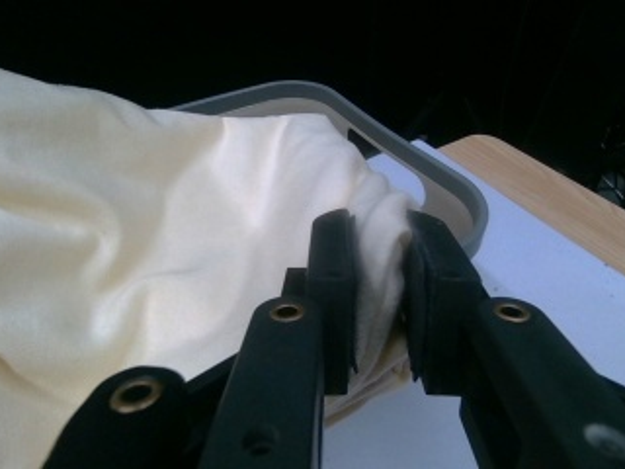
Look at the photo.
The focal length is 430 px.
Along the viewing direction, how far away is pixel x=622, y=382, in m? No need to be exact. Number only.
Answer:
0.23
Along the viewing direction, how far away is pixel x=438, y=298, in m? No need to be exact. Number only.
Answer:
0.07
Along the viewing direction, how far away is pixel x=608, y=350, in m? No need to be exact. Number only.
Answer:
0.24
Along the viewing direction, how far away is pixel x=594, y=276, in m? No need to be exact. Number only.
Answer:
0.28
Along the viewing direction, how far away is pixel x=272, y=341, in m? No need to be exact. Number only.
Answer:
0.06
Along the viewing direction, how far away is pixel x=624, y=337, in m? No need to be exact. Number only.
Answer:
0.25
